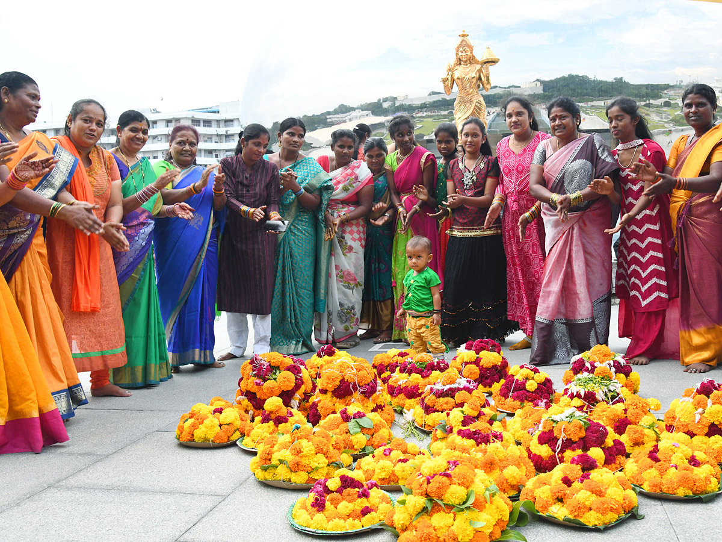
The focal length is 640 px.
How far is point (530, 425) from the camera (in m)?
3.236
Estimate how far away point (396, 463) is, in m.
2.795
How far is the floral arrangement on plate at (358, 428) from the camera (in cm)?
329.7
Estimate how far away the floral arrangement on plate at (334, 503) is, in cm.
248.2
